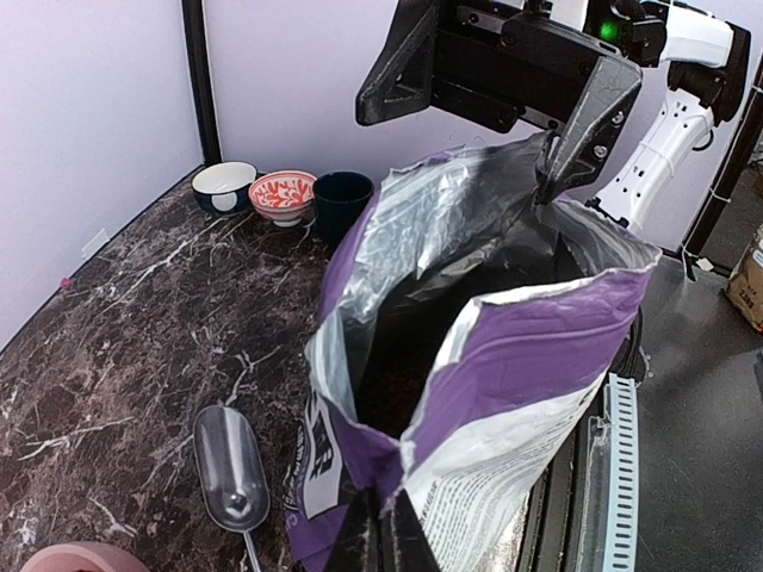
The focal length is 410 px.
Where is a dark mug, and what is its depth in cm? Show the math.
Location: (353, 187)
Edges: (316, 228), (356, 173)
Size in pixels = sqrt((356 - 316)**2 + (228 - 173)**2) = 68 px
Actual size ~ 10.3 cm
Depth = focal length * actual size / size in pixels = 410 * 10.3 / 68 = 62.1 cm
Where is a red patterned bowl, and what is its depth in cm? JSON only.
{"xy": [284, 191], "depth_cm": 66.6}
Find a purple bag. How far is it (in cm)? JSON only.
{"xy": [526, 354], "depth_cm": 11.1}
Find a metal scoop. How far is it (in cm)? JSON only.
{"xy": [234, 485], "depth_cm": 31.9}
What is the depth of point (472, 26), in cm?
17.6
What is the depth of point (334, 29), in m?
0.604
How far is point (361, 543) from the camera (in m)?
0.066
